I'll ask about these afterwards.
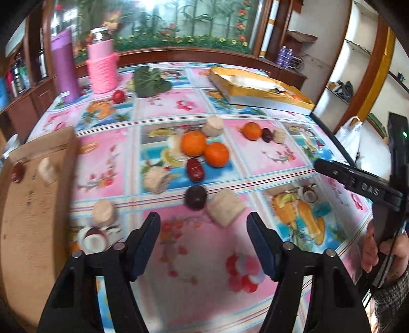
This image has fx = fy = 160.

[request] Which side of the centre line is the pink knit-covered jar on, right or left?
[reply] Left.
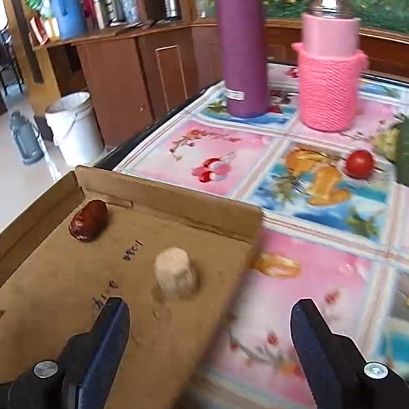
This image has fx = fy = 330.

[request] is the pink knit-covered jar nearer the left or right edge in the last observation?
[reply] Right.
